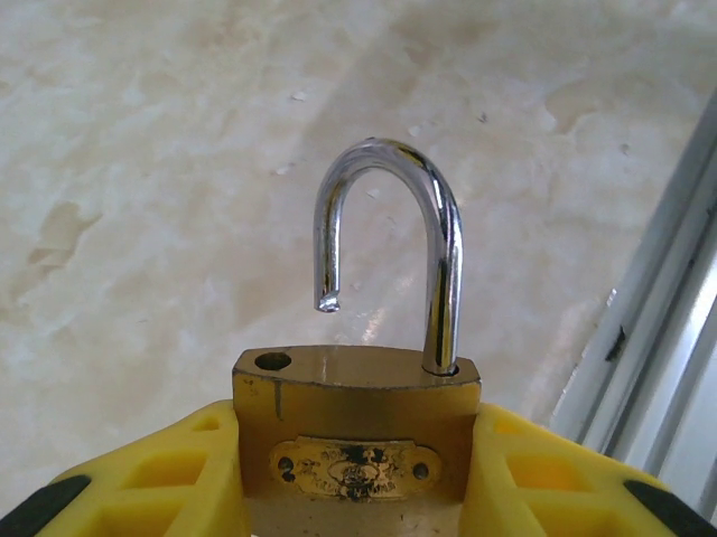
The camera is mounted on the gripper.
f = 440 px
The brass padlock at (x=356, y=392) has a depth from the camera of 3 inches.
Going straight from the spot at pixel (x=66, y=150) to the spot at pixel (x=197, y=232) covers 4 inches.
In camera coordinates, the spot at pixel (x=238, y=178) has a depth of 10 inches.
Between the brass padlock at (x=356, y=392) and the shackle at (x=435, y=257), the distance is 1 inch.
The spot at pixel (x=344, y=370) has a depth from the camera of 3 inches.
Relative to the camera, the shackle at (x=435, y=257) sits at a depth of 3 inches.
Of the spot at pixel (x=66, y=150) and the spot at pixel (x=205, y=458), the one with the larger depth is the spot at pixel (x=66, y=150).
